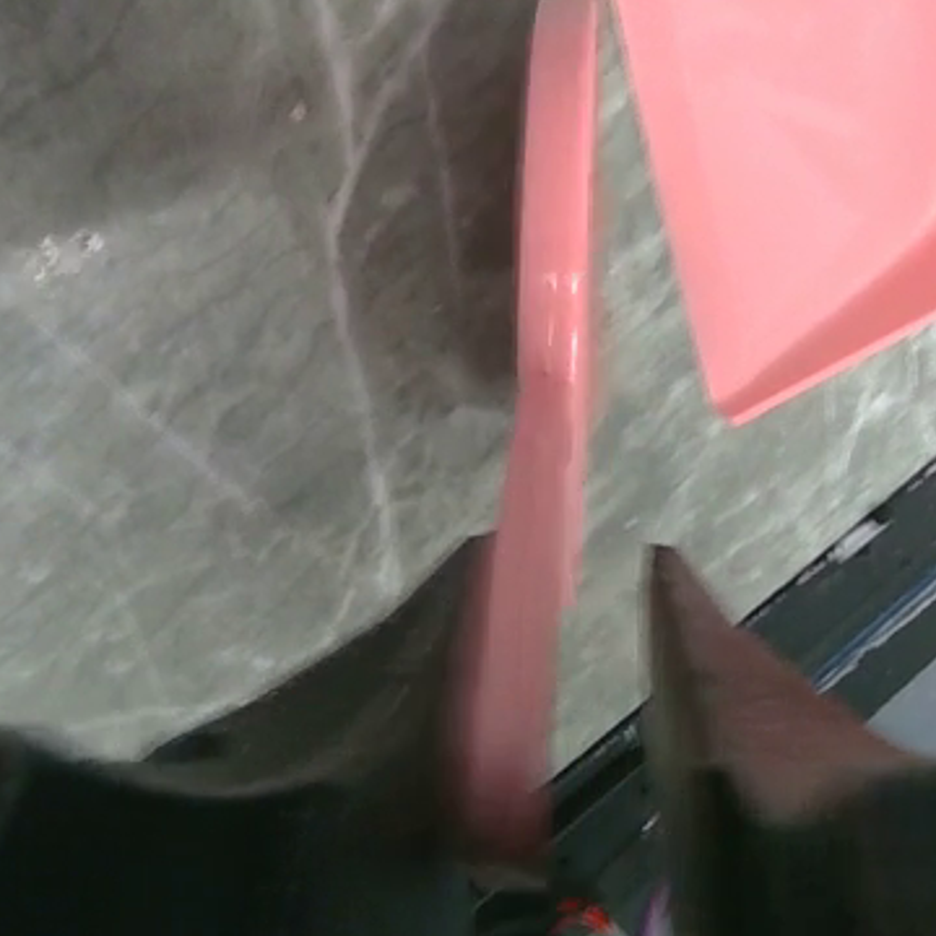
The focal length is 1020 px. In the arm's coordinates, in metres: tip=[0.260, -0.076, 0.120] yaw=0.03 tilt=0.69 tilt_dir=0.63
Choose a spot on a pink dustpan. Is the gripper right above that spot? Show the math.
Pink dustpan: at (864, 48)
Spot straight below the gripper: (311, 317)
Error right in the picture ~ 0.169 m
Error up in the picture ~ 0.046 m
Picture right, in the arm's axes = (cos(yaw), sin(yaw)) = (cos(0.03), sin(0.03)) = (1.000, 0.030)
Picture up, in the arm's axes = (-sin(yaw), cos(yaw)) = (-0.030, 1.000)
Move = error right * picture right + error up * picture up = 0.169 * (1.000, 0.030) + 0.046 * (-0.030, 1.000) = (0.168, 0.051) m
New position = tip + move = (0.260, -0.076) + (0.168, 0.051) = (0.428, -0.025) m
Distance to move = sqrt(0.168**2 + 0.051**2) = 0.176 m
Lined up (within 0.02 m)? 0.176 >= 0.02, so no
